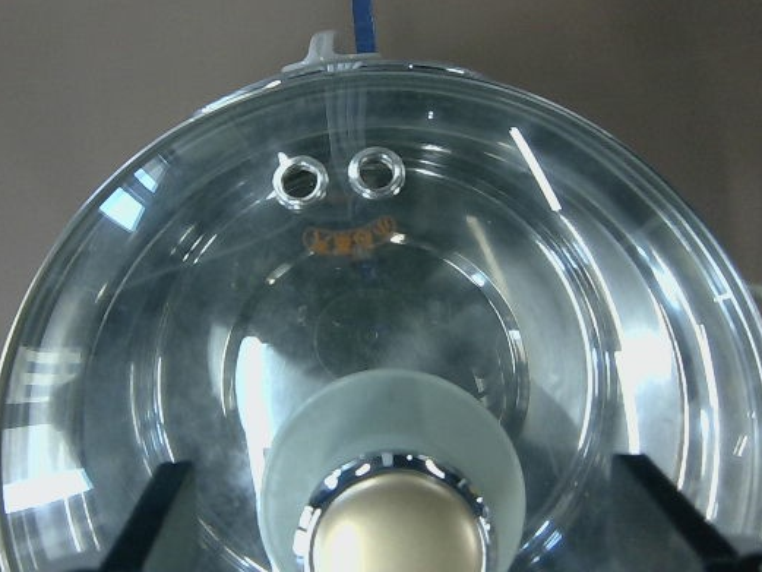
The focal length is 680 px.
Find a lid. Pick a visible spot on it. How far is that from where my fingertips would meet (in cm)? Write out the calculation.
Where the fingertips would meet: at (398, 470), depth ≈ 16.0 cm
Lid: at (221, 326), depth ≈ 28.2 cm
Forward = object depth - fingertip depth = 28.2 - 16.0 = 12.2 cm
Right of the fingertips ≈ -6.5 cm
Down from the fingertips ≈ -1.4 cm
Straight-line distance = √(forward² + right² + down²) = √(12.2² + (-6.5)² + (-1.4)²) = 13.9 cm
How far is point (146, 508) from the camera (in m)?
0.123
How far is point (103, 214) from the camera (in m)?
0.207
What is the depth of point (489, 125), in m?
0.214
